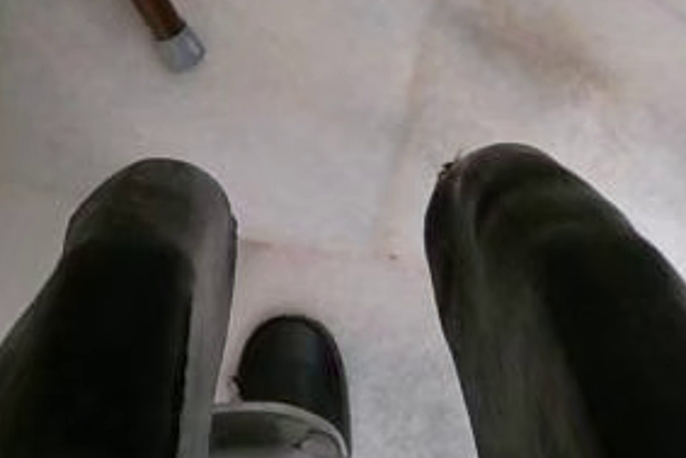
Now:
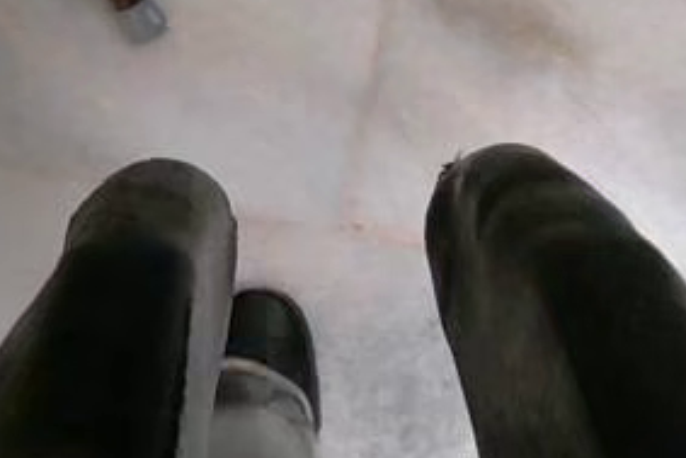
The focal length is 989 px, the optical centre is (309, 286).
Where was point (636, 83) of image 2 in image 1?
[668, 117]
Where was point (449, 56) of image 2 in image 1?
[484, 89]
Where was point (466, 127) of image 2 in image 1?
hidden
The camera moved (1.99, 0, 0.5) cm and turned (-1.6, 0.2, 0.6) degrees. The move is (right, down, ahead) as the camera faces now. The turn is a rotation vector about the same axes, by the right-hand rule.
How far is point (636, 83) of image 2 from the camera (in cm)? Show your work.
In image 1: (668, 117)
Lens distortion: small
With the camera's turn undone = (668, 117) rotated by (1.6, -0.2, -0.6) degrees = (664, 85)
Disparity in x = 664 - 636 = 28 px
Pixels from centre = 664 - 309 = 355 px
Depth = (focal length * move right - pixels from centre * move ahead) / disparity = (989 * 1.99 - 355 * 0.5) / 28 = (1968.11 - 177.5) / 28 = 1790.61 / 28 = 64.0 cm
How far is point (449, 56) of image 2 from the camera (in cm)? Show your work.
In image 1: (484, 89)
Lens distortion: small
With the camera's turn undone = (484, 89) rotated by (1.6, -0.2, -0.6) degrees = (479, 58)
Disparity in x = 479 - 449 = 30 px
Pixels from centre = 479 - 309 = 170 px
Depth = (focal length * move right - pixels from centre * move ahead) / disparity = (989 * 1.99 - 170 * 0.5) / 30 = (1968.11 - 85) / 30 = 1883.11 / 30 = 62.8 cm
